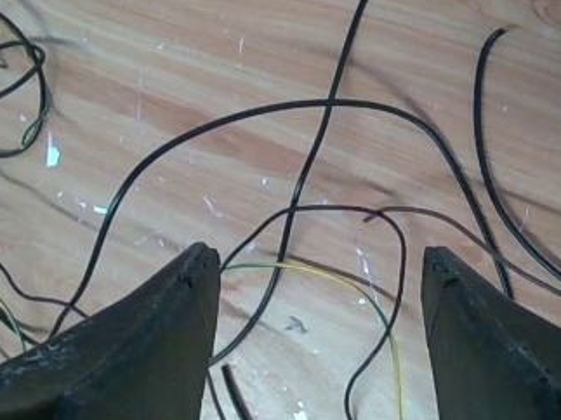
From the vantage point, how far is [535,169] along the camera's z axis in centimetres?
24.7

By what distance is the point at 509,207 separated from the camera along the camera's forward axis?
25.1 centimetres

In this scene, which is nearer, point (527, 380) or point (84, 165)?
point (527, 380)

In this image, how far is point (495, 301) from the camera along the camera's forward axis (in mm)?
108

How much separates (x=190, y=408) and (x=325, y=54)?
19.4 centimetres

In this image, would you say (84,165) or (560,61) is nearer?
(560,61)

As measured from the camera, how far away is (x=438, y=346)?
134 millimetres

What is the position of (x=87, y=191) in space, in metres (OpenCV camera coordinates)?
(-0.094, -0.009, 0.336)

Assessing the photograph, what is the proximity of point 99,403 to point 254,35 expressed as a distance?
24.5 cm

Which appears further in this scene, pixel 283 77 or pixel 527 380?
pixel 283 77

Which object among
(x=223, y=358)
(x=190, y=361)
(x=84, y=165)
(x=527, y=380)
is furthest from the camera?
(x=84, y=165)

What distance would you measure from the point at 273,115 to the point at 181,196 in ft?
0.19

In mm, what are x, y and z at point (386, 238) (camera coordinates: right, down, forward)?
(43, 11, 272)

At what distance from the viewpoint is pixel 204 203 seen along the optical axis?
30.8 centimetres

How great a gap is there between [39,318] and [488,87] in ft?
0.80

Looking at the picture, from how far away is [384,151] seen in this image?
0.894 ft

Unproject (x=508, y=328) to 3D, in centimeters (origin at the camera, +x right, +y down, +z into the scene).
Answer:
(3.3, 1.7, 9.6)

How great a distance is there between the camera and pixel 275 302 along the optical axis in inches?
11.51

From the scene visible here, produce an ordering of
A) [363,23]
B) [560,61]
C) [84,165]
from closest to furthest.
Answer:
[560,61], [363,23], [84,165]

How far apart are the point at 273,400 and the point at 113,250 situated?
0.343 ft

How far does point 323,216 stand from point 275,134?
42 mm

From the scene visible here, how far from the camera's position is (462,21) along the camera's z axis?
0.26 meters

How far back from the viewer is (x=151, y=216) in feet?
1.05
